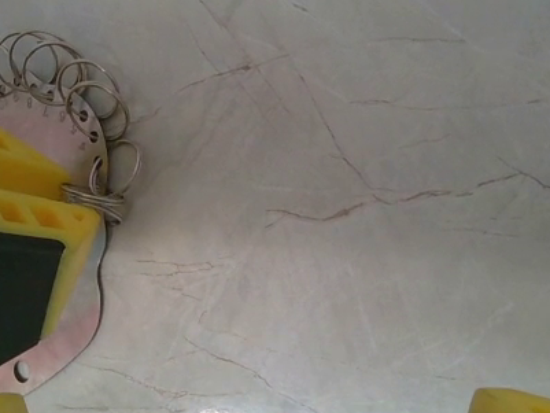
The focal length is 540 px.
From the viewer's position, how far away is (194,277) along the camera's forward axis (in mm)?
175

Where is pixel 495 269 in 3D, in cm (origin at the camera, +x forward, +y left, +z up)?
(13.8, -5.5, -1.6)

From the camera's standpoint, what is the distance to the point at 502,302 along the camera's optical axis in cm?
13.7

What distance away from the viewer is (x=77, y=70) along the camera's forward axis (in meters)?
0.20

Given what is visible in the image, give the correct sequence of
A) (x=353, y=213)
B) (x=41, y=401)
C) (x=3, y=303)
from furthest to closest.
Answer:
1. (x=41, y=401)
2. (x=353, y=213)
3. (x=3, y=303)

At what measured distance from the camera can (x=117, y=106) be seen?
18.8cm

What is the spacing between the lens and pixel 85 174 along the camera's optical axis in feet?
0.63

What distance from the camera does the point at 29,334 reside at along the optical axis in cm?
14.4

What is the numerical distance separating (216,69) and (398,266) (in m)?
0.08

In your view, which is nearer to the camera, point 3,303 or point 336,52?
point 3,303

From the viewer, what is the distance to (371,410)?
0.15m

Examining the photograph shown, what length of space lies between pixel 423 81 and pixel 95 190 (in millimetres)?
116

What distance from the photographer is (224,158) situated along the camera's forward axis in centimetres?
17.0

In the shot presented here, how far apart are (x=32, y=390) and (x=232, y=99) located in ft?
0.46

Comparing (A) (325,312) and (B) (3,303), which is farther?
(A) (325,312)

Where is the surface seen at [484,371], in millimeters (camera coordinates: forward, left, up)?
(139, -53, -42)

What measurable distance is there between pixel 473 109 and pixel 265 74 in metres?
0.06

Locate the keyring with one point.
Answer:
(66, 345)
